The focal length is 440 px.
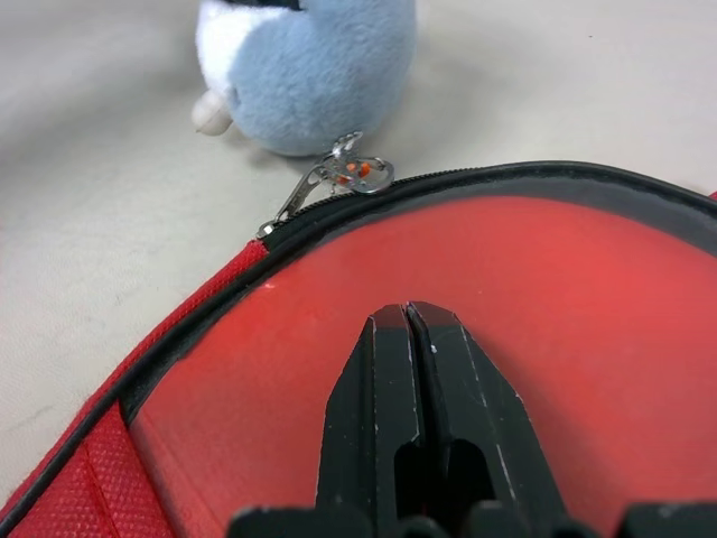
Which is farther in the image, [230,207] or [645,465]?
[230,207]

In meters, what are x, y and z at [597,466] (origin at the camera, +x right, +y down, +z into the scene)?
(0.047, 0.038, 0.085)

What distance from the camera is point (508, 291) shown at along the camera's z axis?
0.354 ft

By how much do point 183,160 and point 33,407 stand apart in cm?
9.8

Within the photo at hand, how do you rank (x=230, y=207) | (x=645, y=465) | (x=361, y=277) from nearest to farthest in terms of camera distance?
(x=645, y=465) → (x=361, y=277) → (x=230, y=207)

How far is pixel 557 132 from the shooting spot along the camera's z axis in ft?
0.556

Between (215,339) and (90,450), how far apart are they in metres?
0.035

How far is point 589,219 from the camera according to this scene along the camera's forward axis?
121mm

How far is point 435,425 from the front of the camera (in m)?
0.065

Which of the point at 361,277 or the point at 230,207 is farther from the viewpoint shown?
the point at 230,207

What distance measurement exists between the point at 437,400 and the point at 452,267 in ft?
0.171

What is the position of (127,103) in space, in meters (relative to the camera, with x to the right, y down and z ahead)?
(-0.102, -0.075, 0.199)

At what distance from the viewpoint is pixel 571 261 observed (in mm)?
113

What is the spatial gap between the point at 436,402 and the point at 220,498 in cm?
5.1

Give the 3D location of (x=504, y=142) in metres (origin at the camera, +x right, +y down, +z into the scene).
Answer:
(0.057, -0.048, 0.167)

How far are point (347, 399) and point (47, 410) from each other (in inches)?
3.68

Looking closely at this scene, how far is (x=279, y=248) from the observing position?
4.63 inches

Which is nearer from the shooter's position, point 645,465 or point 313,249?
point 645,465

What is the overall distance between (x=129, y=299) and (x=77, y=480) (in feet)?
0.187

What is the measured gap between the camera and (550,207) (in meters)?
0.124

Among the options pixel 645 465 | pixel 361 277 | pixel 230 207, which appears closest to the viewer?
pixel 645 465

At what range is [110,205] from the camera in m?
0.161

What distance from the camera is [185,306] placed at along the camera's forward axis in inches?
4.30
